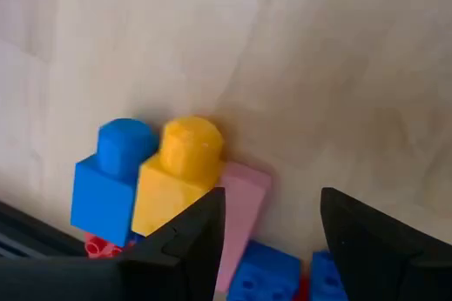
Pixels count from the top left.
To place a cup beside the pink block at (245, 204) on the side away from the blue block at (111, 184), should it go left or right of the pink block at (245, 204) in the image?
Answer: Right.
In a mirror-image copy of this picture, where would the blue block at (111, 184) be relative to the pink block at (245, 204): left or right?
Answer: Right.
